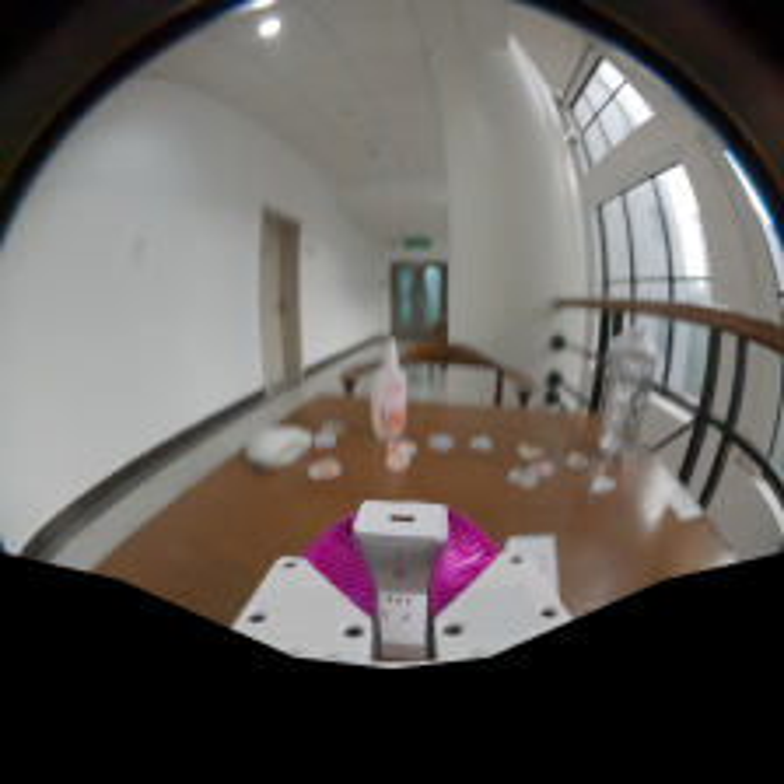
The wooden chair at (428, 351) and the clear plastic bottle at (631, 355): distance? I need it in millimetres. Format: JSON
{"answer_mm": 861}
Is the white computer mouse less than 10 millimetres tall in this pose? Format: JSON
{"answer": false}
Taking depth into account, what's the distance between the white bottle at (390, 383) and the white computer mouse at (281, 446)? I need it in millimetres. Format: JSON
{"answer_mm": 183}
